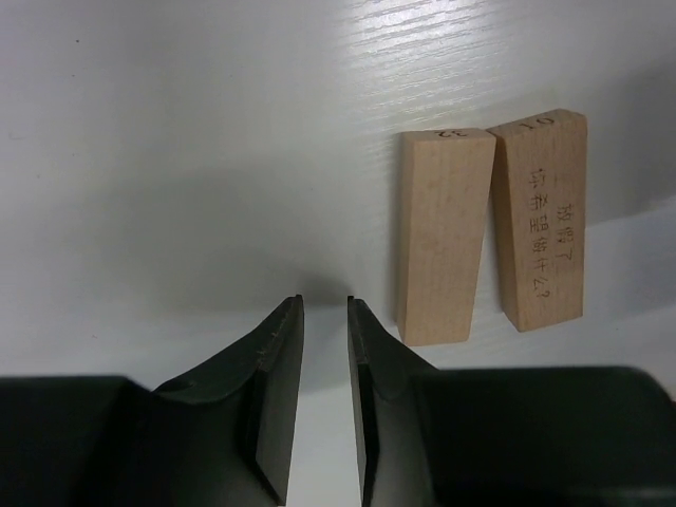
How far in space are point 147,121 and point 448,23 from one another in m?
0.090

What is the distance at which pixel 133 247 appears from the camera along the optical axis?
0.137 metres

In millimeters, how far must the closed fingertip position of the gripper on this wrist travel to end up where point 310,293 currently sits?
7

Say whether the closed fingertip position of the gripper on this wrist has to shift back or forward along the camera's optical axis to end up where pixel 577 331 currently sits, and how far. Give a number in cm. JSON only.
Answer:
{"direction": "forward", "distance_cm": 2.3}

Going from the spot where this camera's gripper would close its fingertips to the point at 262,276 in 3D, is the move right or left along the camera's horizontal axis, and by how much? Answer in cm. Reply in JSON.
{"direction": "left", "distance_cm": 2.1}

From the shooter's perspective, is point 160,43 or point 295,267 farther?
point 295,267

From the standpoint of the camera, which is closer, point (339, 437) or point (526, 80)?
point (526, 80)

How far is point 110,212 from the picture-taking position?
0.131 metres

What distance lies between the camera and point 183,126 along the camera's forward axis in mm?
121

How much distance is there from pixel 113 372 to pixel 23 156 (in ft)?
0.276

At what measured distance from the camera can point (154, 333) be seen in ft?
0.501

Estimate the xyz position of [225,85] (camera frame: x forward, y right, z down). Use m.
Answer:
(0.117, -0.033, -0.048)

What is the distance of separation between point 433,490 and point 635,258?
161 millimetres

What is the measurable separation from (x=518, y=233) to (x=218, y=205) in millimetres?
97

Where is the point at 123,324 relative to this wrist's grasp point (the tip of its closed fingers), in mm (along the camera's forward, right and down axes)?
(1, -73, 7)

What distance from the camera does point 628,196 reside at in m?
0.145

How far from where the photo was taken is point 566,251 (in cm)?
13.8

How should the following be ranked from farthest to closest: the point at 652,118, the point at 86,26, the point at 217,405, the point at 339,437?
the point at 339,437
the point at 652,118
the point at 86,26
the point at 217,405

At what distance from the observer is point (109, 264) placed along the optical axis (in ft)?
0.454

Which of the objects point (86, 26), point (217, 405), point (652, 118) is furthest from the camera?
point (652, 118)

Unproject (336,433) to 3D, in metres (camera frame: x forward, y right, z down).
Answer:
(0.187, -0.002, 0.081)

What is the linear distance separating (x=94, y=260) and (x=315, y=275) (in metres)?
0.074

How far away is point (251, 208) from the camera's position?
0.441ft

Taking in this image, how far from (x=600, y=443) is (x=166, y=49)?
0.126 metres

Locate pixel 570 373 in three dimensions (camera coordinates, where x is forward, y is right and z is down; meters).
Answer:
(0.034, 0.019, 0.010)

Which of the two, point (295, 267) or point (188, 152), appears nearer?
point (188, 152)

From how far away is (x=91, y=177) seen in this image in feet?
0.410
